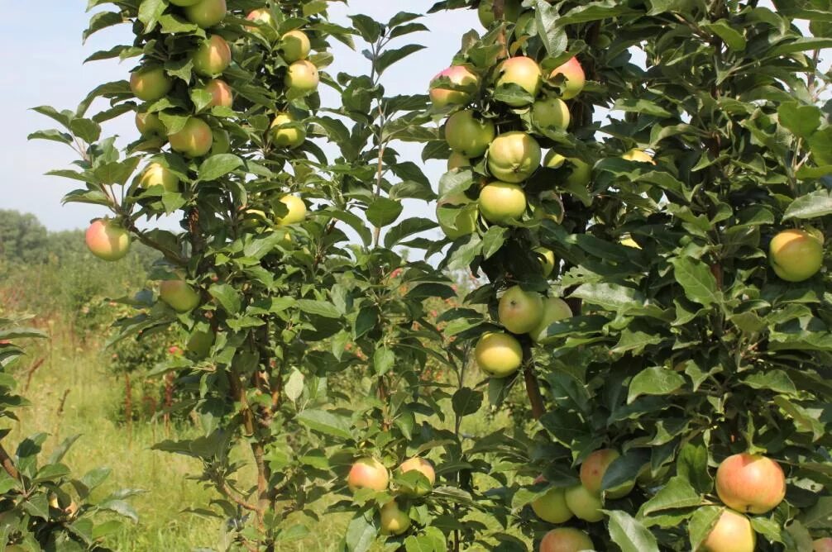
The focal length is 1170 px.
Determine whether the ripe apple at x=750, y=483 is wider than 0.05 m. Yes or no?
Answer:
Yes
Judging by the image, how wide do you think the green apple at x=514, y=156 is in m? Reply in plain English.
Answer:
My estimate is 0.07 m.
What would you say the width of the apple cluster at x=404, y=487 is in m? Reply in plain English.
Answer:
I'd estimate 0.11 m.
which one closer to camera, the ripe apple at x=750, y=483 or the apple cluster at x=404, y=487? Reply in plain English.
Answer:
That's the ripe apple.
